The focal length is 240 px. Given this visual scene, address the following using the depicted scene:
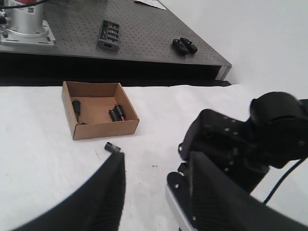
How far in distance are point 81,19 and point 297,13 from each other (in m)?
0.741

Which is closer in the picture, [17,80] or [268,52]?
[17,80]

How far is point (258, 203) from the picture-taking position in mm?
74

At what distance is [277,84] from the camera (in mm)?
874

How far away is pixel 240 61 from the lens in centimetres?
100.6

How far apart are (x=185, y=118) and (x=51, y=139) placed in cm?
38.0

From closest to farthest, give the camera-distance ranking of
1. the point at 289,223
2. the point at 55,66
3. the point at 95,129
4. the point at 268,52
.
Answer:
the point at 289,223 < the point at 95,129 < the point at 55,66 < the point at 268,52

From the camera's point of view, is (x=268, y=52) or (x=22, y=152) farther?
(x=268, y=52)

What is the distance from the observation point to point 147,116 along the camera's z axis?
2.197 ft

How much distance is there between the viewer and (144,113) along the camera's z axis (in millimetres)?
674

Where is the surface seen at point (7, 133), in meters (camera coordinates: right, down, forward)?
(-0.295, 0.056, 0.482)

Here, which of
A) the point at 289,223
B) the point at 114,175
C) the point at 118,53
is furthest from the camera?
the point at 118,53

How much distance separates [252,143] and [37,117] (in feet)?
1.527

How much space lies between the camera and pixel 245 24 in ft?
3.171

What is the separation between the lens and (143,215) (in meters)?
0.444

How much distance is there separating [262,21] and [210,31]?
271 millimetres

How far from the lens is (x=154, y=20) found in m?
1.138

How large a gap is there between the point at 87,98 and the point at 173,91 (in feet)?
1.004

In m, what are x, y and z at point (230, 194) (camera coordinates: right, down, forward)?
(0.025, 0.029, 0.079)

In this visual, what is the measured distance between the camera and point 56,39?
0.710 metres

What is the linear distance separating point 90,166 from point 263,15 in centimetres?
81.9

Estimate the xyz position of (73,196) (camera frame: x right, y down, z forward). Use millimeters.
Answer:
(-27, 30, 79)

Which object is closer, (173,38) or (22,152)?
(22,152)
